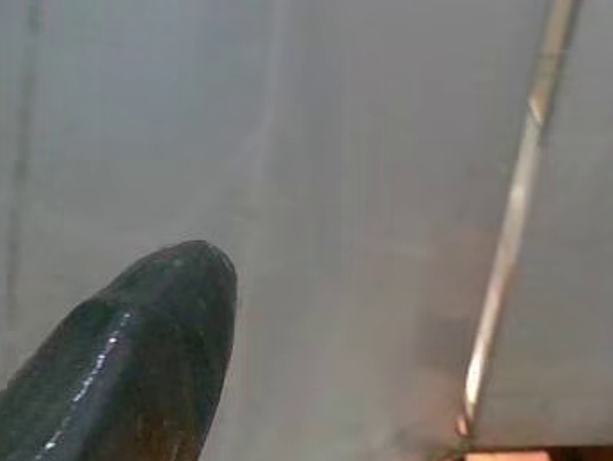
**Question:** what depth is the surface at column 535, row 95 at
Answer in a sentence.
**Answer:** In camera coordinates, the surface at column 535, row 95 has a depth of 491mm.

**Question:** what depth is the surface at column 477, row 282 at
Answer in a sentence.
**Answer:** In camera coordinates, the surface at column 477, row 282 has a depth of 617mm.

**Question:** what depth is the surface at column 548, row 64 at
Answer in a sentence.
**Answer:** In camera coordinates, the surface at column 548, row 64 has a depth of 476mm.

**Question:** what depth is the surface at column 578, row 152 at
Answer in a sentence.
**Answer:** In camera coordinates, the surface at column 578, row 152 has a depth of 517mm.

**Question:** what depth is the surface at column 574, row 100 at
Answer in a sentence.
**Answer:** In camera coordinates, the surface at column 574, row 100 has a depth of 490mm.

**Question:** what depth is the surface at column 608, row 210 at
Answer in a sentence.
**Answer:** In camera coordinates, the surface at column 608, row 210 has a depth of 552mm.

